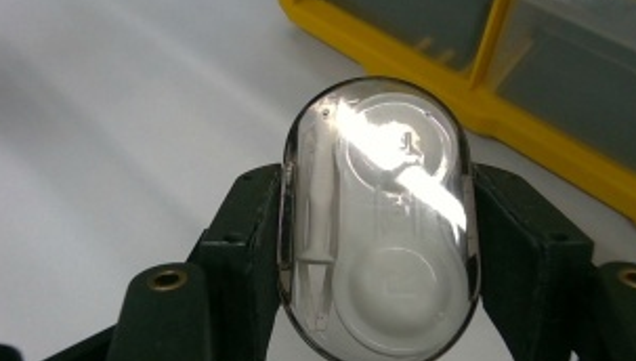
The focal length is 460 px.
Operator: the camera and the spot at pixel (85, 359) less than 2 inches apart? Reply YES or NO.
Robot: NO
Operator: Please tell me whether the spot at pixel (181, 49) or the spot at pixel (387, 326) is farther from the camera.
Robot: spot at pixel (181, 49)
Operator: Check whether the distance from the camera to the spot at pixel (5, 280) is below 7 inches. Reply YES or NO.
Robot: NO
